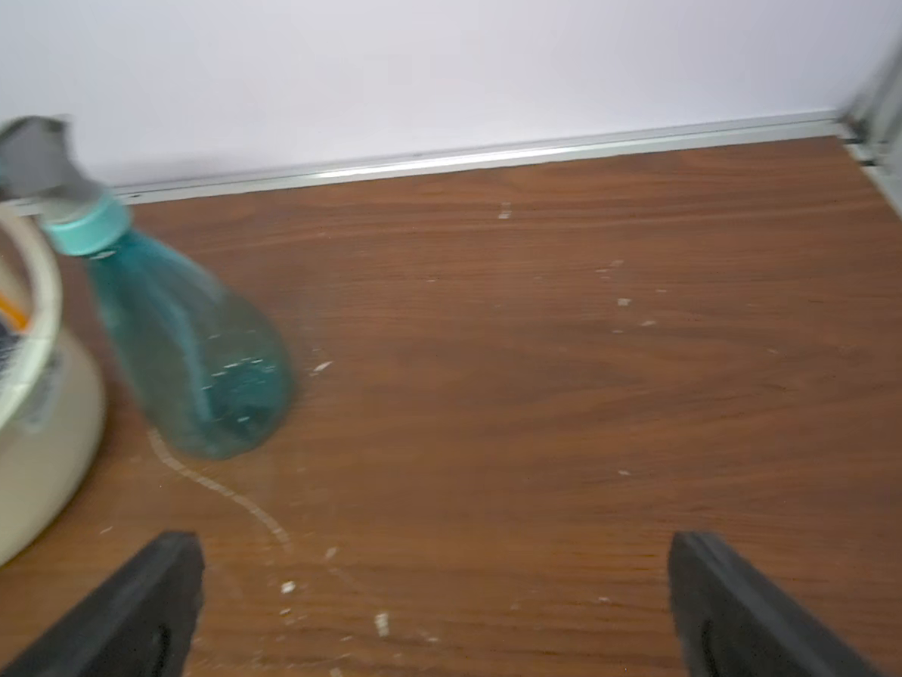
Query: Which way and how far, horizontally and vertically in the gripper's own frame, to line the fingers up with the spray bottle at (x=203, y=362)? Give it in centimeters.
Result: 12.5cm left, 9.2cm down.
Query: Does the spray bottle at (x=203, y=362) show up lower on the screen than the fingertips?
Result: No.
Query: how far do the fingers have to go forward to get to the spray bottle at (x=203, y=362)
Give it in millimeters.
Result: Approximately 180mm.
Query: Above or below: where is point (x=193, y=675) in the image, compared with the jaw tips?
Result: Below.
